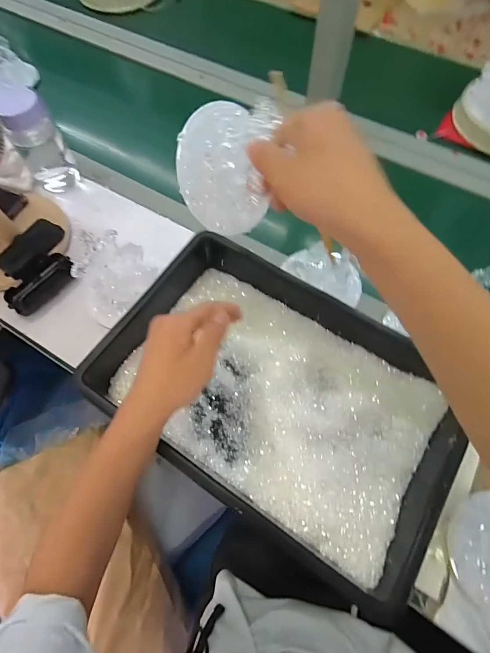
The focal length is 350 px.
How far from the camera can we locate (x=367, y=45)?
0.876 metres

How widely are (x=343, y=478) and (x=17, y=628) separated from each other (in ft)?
1.163

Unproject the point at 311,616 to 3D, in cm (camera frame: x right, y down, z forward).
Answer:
(8.7, 37.8, 45.6)

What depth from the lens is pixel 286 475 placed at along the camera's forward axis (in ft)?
1.367

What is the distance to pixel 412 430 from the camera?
44.0 cm

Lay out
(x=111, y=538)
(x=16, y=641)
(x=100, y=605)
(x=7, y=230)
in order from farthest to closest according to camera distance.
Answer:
(x=100, y=605), (x=7, y=230), (x=111, y=538), (x=16, y=641)

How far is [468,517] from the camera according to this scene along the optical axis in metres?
0.420

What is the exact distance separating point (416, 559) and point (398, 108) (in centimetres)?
103.4

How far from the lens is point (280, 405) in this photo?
0.461 m

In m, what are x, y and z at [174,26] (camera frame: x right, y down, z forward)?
(-0.201, -0.854, 0.996)

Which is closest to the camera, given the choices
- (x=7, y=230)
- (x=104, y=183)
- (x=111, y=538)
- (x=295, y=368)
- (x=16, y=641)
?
(x=16, y=641)

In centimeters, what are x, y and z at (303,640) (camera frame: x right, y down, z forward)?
(7.2, 38.7, 43.3)

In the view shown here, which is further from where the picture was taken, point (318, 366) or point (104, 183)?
point (104, 183)

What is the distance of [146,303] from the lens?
46.6cm

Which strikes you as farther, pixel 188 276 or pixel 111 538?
pixel 188 276

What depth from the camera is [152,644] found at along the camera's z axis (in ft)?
2.551

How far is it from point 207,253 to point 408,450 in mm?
377

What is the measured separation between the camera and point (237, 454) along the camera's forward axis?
0.454 m

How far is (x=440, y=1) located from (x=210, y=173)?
1.051 metres

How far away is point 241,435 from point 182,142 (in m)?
0.349

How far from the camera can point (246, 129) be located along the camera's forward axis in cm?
36.5

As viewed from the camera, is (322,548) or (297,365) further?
(297,365)

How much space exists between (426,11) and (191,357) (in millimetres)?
1156
